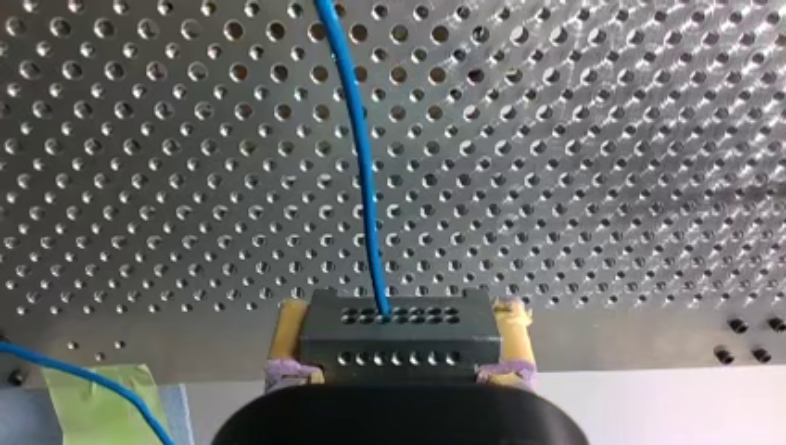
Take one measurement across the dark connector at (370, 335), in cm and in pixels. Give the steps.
Physical span: about 3.5 cm
Opposite edges: (301, 335), (497, 335)
Apparent span = 497 - 301 = 196 px
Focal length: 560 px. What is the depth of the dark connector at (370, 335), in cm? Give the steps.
Distance from the camera = focal length * physical span / apparent span = 560 * 3.5 / 196 = 10.0 cm
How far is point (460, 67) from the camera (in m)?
0.284
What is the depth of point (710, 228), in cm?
35.3
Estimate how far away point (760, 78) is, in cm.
30.4
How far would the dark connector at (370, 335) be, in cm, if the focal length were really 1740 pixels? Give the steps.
Distance from the camera = focal length * physical span / apparent span = 1740 * 3.5 / 196 = 31.1 cm
